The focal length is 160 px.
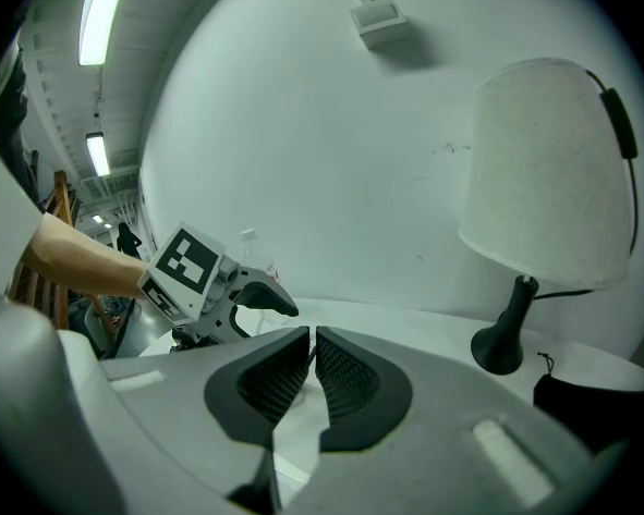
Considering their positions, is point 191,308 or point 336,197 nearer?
point 191,308

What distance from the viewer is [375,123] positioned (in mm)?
228

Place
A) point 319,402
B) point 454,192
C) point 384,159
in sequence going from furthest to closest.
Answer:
point 384,159 → point 454,192 → point 319,402

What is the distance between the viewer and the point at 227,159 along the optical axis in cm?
43.7

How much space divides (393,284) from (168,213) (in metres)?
1.569

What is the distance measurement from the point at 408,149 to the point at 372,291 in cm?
28.7

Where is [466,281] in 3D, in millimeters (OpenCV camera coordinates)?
(265, 47, 249)

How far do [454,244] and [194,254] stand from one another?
37.1cm

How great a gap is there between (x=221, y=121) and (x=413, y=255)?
67.3cm

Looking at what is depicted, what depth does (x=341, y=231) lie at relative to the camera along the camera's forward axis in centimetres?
34.3

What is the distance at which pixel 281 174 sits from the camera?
0.361m

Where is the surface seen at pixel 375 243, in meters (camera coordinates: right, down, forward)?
(0.105, -0.027, 0.316)

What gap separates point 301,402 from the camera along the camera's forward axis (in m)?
0.193

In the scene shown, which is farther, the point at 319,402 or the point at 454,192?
the point at 454,192

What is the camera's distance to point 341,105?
0.237 m

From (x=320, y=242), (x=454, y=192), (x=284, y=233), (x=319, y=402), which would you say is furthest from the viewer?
(x=284, y=233)

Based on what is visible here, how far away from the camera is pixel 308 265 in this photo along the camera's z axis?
42.5 centimetres

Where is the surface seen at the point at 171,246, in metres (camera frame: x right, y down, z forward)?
(-0.142, -0.009, 0.122)

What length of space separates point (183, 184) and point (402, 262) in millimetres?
1059

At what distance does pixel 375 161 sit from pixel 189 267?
0.311m

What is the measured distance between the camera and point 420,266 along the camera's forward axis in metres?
0.287

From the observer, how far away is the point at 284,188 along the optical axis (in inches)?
14.66
